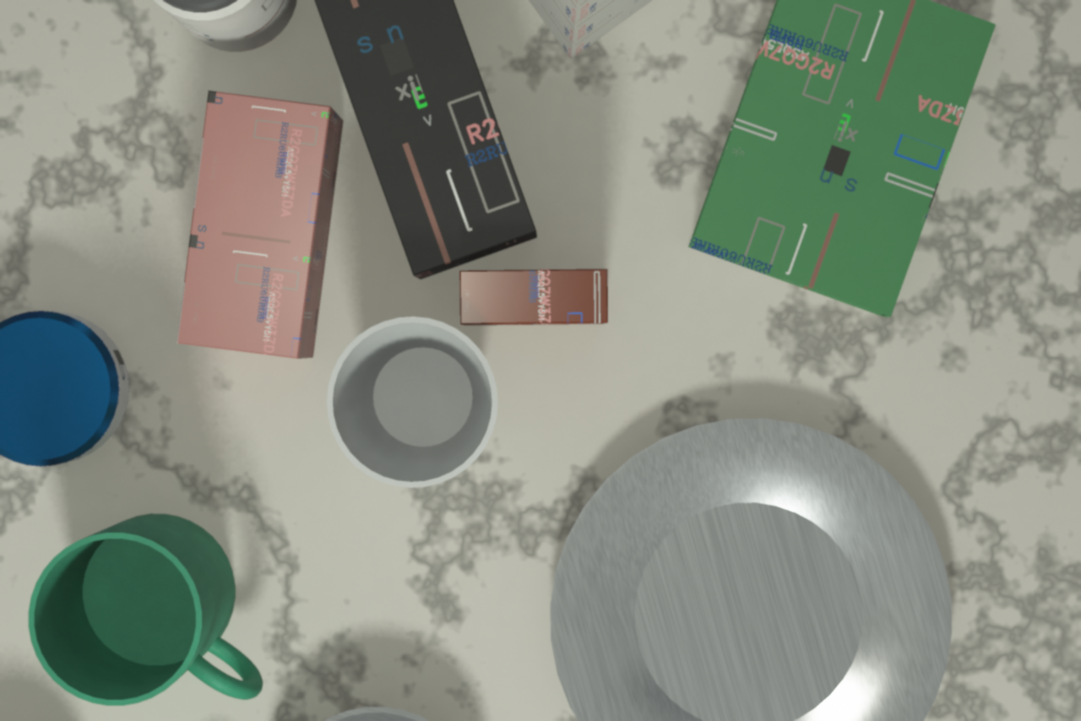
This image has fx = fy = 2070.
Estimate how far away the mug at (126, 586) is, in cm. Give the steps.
Real span ≈ 9.0 cm
Edges: (110, 526), (156, 695)
Span in pixels = √((156 − 110)² + (695 − 526)²) = 175 px
Depth = focal length × real span / span in pixels = 2070 × 9.0 / 175 = 106.5 cm
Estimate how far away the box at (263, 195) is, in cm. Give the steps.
Real span ≈ 13.3 cm
Edges: (244, 351), (276, 99)
Span in pixels = √((276 − 244)² + (351 − 99)²) = 254 px
Depth = focal length × real span / span in pixels = 2070 × 13.3 / 254 = 108.4 cm
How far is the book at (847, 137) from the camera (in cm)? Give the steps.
Real span ≈ 11.8 cm
Edges: (740, 99), (942, 171)
Span in pixels = √((942 − 740)² + (171 − 99)²) = 214 px
Depth = focal length × real span / span in pixels = 2070 × 11.8 / 214 = 114.1 cm
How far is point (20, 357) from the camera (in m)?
1.12
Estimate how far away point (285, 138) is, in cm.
108.1
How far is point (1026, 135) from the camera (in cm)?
115.4
